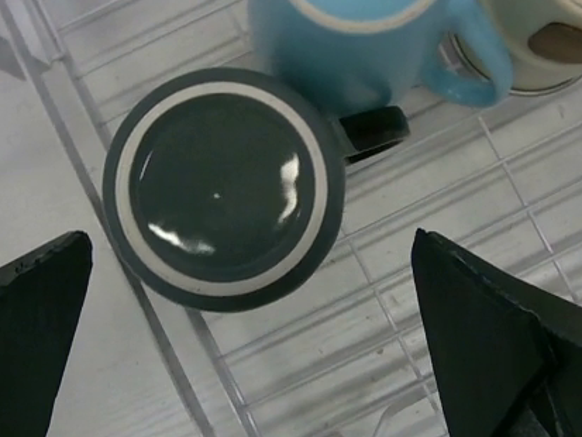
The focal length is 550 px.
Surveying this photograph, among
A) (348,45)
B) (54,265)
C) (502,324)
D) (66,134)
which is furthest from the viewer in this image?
(66,134)

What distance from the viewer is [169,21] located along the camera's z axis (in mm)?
313

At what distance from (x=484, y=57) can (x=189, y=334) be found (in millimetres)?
213

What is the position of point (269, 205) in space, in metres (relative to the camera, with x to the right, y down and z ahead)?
(-0.007, -0.005, 0.181)

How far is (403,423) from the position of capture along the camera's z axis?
1.036 feet

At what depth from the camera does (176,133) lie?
18.1 centimetres

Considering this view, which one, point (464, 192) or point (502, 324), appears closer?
point (502, 324)

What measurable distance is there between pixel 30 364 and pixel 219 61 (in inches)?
9.21

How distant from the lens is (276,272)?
0.595 feet

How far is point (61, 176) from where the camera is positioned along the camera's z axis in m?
0.314

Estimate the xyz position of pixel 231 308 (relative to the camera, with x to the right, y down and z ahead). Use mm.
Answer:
(-20, 29, 184)

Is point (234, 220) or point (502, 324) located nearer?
point (502, 324)

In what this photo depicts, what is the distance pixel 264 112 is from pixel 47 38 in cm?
20.2

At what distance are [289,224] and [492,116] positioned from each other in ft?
0.609

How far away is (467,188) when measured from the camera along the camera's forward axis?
0.314 meters

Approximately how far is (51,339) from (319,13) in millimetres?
116

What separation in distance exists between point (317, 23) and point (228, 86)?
0.119 ft

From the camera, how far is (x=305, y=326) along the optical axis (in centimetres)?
31.5

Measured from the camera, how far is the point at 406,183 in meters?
0.314

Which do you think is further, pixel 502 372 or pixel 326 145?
pixel 326 145

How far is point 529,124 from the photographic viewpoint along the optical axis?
313mm

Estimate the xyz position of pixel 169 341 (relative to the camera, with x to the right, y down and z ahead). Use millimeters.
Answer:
(-69, 69, 315)

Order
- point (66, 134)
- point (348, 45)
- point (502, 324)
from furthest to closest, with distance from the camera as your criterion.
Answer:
1. point (66, 134)
2. point (348, 45)
3. point (502, 324)
